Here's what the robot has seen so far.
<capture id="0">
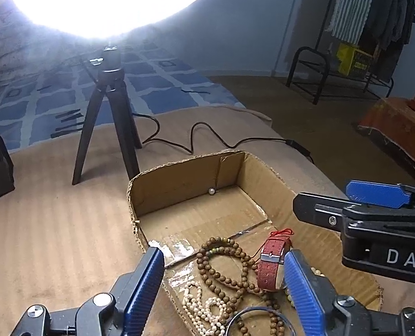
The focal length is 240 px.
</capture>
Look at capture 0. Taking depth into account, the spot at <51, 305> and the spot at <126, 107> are 24 centimetres apart.
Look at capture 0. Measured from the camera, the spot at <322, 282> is 8 centimetres away.
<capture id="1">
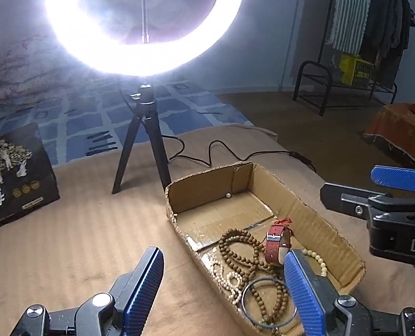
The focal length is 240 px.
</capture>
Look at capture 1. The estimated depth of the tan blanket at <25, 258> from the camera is 28 centimetres.
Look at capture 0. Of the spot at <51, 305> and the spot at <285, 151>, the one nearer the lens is the spot at <51, 305>.
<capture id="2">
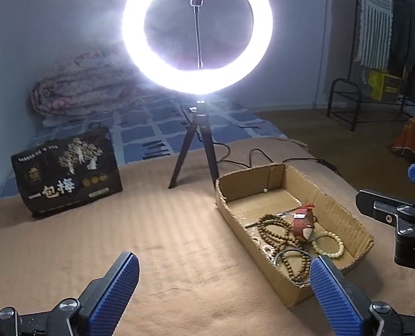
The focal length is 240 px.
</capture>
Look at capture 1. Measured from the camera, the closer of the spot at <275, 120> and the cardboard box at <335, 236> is the cardboard box at <335, 236>.
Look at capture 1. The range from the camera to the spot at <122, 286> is 8 centimetres.
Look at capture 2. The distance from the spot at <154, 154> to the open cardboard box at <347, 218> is 53 centimetres.
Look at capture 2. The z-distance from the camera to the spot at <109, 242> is 40 centimetres.
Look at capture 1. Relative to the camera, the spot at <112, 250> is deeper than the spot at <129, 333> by 26 centimetres.
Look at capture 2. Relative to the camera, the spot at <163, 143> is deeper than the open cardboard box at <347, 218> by 40 centimetres.
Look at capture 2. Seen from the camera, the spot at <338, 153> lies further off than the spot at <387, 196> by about 125 centimetres.
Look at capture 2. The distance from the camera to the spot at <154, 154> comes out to 70 centimetres.
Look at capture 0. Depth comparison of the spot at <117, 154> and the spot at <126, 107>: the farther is the spot at <117, 154>.
